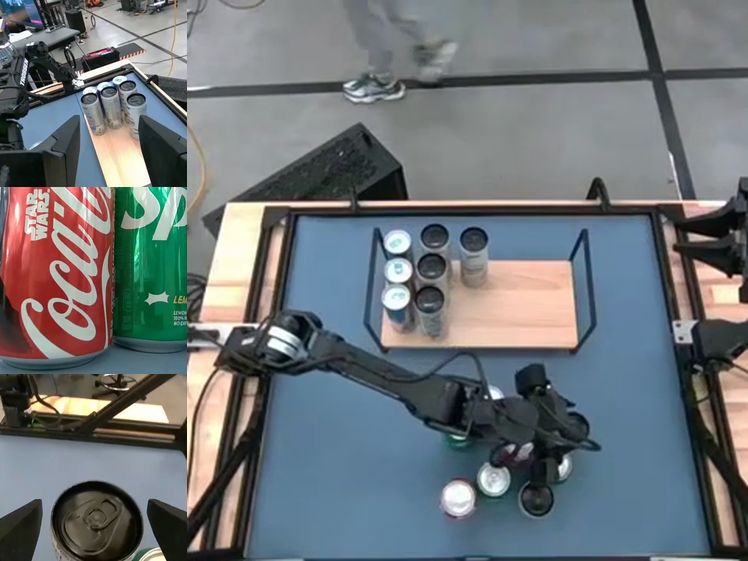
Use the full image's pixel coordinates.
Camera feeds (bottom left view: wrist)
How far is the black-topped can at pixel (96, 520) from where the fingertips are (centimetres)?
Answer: 0.8 centimetres.
